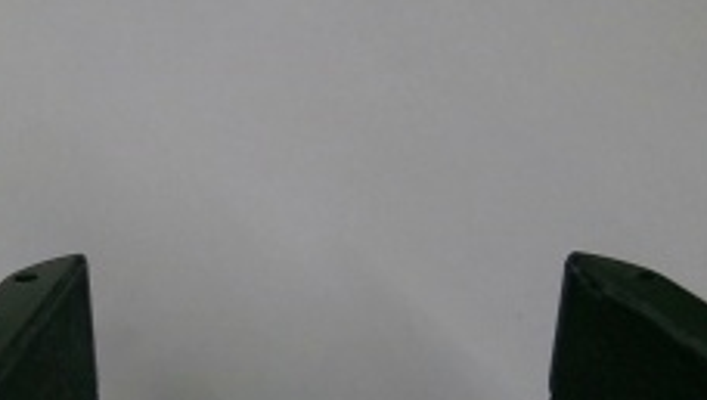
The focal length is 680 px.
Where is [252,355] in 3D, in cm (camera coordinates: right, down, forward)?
(-2.2, 3.3, 14.2)

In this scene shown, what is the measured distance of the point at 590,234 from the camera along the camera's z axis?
21.1 cm

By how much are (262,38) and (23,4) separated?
6.5 centimetres

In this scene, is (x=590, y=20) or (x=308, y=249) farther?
(x=590, y=20)

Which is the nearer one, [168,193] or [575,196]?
[168,193]

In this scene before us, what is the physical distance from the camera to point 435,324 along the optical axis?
0.168 meters

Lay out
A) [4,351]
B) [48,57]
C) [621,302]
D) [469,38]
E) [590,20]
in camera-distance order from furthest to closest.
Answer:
[590,20] > [469,38] > [48,57] > [621,302] > [4,351]

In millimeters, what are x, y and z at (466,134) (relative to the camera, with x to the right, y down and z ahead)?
(33, -19, 211)

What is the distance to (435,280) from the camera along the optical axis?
175 millimetres

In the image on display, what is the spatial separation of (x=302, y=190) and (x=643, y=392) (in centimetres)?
10.3

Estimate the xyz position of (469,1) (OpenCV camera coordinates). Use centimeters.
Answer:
(4.0, -7.0, 25.0)

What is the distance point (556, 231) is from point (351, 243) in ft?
0.225

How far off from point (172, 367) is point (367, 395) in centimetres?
4.4

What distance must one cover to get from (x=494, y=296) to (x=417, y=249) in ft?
0.079

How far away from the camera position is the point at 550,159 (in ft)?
0.729

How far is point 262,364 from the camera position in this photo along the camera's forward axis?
14.2 centimetres

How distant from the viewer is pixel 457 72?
0.226 meters

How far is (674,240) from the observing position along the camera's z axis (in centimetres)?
22.7

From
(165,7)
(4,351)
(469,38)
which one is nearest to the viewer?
(4,351)

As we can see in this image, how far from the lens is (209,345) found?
0.139m

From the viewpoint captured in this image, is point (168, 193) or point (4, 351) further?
point (168, 193)

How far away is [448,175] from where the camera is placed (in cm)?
19.8

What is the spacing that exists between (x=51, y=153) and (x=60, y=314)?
0.079m
